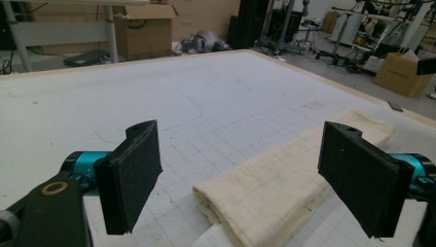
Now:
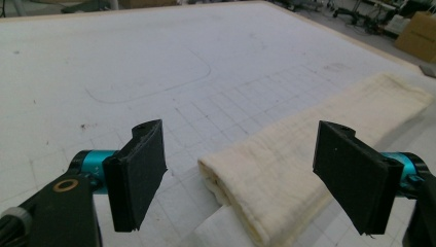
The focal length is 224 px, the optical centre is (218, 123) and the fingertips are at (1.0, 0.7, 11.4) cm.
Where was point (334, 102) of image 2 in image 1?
[309, 135]
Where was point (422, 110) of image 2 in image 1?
[385, 139]
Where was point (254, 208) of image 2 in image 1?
[240, 223]
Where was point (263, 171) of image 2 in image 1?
[248, 194]
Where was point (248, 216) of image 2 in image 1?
[234, 230]
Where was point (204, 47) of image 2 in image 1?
[196, 92]
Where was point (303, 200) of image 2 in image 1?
[281, 216]
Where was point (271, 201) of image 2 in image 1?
[255, 218]
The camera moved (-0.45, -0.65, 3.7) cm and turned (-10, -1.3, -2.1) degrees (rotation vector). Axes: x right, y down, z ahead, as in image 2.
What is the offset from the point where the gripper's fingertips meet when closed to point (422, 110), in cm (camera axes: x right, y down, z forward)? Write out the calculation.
In image 1: (385, 139)
Lens distortion: small
Without the rotation = (385, 139) rotated by (10, 1.3, 2.1) degrees = (393, 106)
Disparity in x = 393 − 422 = -29 px
Pixels from centre = 393 − 218 = 175 px
Depth = (focal length × move right − pixels from centre × move ahead) / disparity = (224 × (-0.45) − 175 × 3.7) / (-29) = (-100.8 − 647.5) / (-29) = -748.3 / (-29) = 25.8 cm
Right of the camera ≈ 23.8 cm
Down from the camera ≈ -1.5 cm
From the fingertips = (right, down, depth) − fingertips = (23.8, -1.5, 25.8) − (1.0, 0.7, 11.4) = (22.8, -2.2, 14.4) cm
Would closing now pinch that exact spot? no
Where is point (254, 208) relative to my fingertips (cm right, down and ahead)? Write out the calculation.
In image 1: (240, 223)
Lens distortion: small
Without the rotation = (240, 223) rotated by (10, 1.3, 2.1) degrees = (241, 180)
Disparity in y = 180 − 208 = -28 px
Pixels from centre = 180 − 123 = 57 px
Depth = (focal length × move down − pixels from centre × move ahead) / disparity = (224 × (-0.65) − 57 × 3.7) / (-28) = (-145.6 − 210.9) / (-28) = -356.5 / (-28) = 12.7 cm
Right of the camera = (x − centre x) × depth / focal length = (254 − 218) × 12.7 / 224 = 2.0 cm
Down from the camera = (y − centre y) × depth / focal length = (208 − 123) × 12.7 / 224 = 4.8 cm
From the fingertips = (right, down, depth) − fingertips = (2.0, 4.8, 12.7) − (1.0, 0.7, 11.4) = (1.0, 4.1, 1.3) cm
Would closing now pinch that exact spot? no
